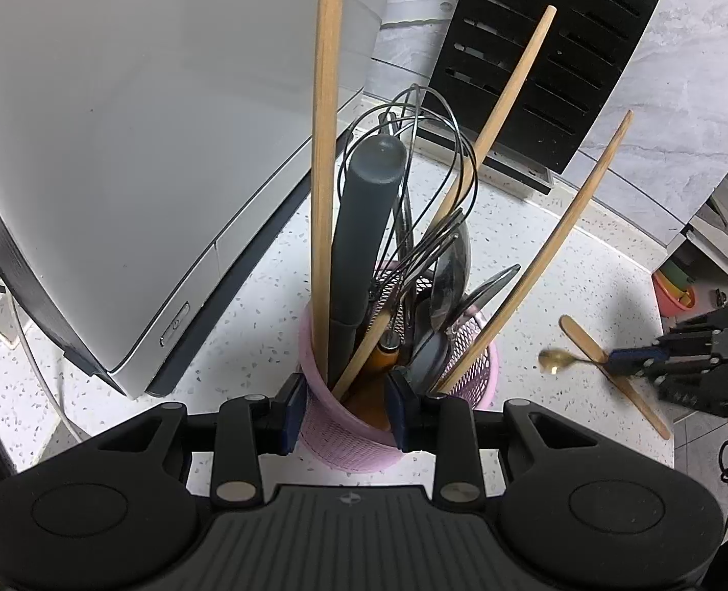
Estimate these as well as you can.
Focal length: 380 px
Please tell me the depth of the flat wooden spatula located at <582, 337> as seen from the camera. The image puts the flat wooden spatula located at <582, 337> at a depth of 31.6 cm.
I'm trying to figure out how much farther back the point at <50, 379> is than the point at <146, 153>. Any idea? Relative to the camera, the point at <50, 379> is deeper than the point at <146, 153> by 7.1 cm.
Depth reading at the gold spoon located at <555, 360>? The camera depth at the gold spoon located at <555, 360> is 29.4 cm.
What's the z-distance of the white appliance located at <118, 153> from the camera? The range from the camera to the white appliance located at <118, 153> is 10.0 cm.
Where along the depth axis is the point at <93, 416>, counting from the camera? From the viewpoint of this photo, the point at <93, 416> is 18.5 cm away.
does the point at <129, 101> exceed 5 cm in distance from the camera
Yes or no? yes
